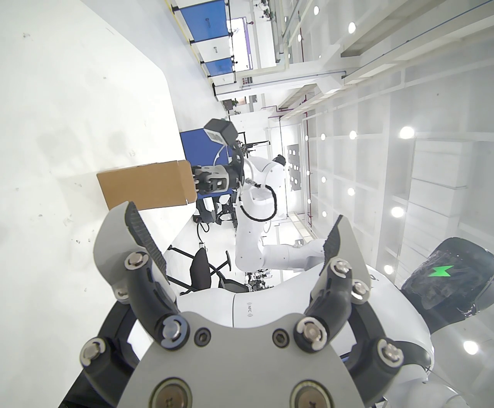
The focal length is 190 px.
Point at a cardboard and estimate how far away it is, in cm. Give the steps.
Location: (156, 184)
Edge pixels: (102, 192), (193, 181)
Apparent size = √((193 - 102)² + (192 - 181)²) = 92 px
True size ≈ 17.3 cm
Distance = focal length · true size / apparent size = 190 · 17.3 / 92 = 35.7 cm
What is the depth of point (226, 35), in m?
4.131
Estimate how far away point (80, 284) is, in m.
0.265
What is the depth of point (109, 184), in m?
0.335
